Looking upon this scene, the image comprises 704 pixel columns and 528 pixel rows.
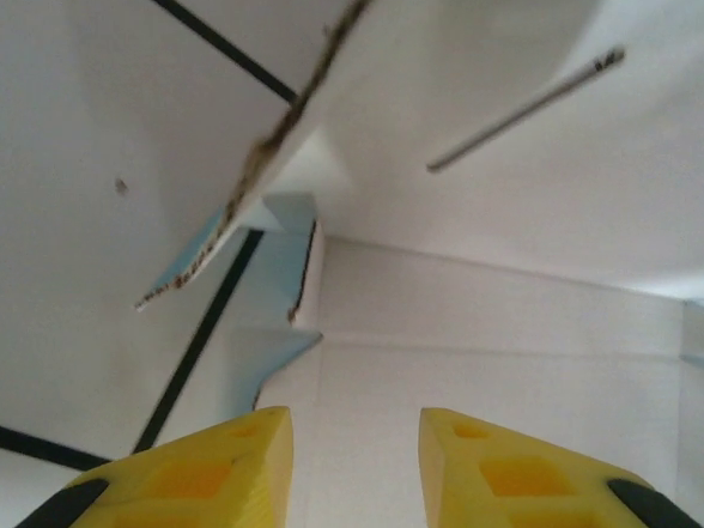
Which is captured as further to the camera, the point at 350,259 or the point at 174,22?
the point at 350,259

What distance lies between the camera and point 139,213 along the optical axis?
10.7cm

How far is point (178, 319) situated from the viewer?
11.2cm

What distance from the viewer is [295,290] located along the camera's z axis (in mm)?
127

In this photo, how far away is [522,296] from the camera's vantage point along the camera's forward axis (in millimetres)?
171

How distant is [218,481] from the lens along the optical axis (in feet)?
0.234

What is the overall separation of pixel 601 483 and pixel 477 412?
0.098m

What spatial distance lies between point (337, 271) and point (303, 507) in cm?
6.4

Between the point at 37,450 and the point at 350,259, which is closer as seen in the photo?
the point at 37,450

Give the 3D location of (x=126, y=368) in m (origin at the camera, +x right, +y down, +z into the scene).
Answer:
(-0.051, 0.023, 0.106)

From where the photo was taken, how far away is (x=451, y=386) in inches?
6.04

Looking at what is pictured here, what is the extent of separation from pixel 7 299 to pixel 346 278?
79 millimetres

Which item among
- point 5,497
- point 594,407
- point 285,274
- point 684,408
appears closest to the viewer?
point 5,497

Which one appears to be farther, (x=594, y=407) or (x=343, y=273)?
(x=594, y=407)

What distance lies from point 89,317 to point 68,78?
0.171 feet

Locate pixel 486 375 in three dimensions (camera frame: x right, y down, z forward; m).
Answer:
(0.046, 0.038, 0.161)

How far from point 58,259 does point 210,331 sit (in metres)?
0.037

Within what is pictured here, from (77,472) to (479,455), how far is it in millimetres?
85

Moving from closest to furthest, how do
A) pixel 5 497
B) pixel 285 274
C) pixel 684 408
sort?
pixel 5 497 < pixel 285 274 < pixel 684 408

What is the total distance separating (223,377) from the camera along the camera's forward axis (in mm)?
117

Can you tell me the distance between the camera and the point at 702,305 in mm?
233

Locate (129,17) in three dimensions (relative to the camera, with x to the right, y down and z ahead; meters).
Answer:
(-0.051, -0.057, 0.107)

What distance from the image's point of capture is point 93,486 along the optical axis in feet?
0.205
